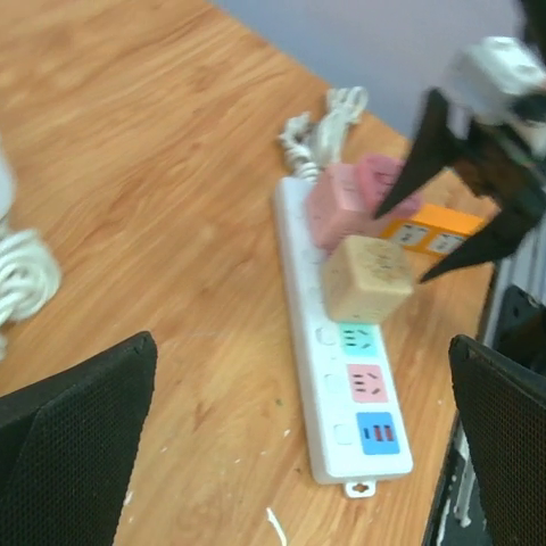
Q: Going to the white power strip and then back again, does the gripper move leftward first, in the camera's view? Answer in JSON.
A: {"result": "no"}
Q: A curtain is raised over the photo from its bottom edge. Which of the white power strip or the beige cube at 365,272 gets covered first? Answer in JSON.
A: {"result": "the white power strip"}
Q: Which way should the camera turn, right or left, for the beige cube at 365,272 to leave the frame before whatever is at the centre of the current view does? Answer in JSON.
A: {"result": "left"}
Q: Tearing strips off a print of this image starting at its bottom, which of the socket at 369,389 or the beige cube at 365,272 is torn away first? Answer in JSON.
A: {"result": "the socket"}
